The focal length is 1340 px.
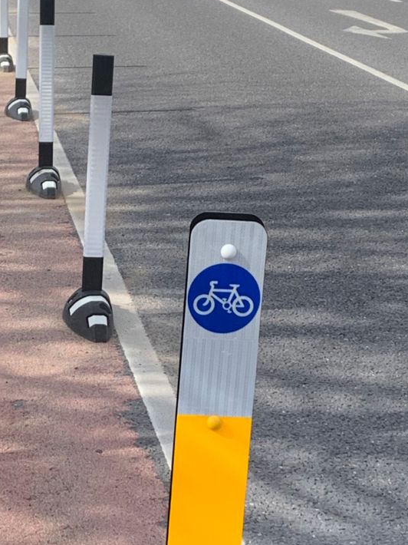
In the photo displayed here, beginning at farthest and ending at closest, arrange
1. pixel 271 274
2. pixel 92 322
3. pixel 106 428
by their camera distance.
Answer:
pixel 271 274
pixel 92 322
pixel 106 428

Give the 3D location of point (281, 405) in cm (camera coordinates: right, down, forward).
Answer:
(27, 47, 472)

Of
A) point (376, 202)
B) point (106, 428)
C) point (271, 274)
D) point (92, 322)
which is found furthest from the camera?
point (376, 202)

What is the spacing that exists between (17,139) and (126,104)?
189 centimetres

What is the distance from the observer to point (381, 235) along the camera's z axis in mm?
7076

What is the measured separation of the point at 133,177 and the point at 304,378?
346 centimetres

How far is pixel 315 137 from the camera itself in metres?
9.66

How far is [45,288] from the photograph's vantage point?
5.89 meters

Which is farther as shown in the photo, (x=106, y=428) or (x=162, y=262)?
(x=162, y=262)

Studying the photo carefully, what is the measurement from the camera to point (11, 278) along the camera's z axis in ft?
19.7

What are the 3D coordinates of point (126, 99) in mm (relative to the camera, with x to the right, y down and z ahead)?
(-636, -1423, 11089)

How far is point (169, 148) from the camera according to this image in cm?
908

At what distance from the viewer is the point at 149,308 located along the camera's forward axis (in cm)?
567

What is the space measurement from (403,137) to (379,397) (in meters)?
5.18

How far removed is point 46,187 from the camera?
24.5 feet

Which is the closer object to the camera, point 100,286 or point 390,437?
point 390,437

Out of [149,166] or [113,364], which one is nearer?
[113,364]

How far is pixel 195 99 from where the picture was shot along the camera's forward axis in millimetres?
11141

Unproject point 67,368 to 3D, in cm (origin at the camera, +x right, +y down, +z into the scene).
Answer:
(-50, 35, 492)

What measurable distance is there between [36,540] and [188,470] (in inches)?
32.1

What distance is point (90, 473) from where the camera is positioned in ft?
13.2

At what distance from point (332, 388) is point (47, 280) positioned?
1.64m

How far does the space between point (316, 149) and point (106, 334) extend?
430 cm
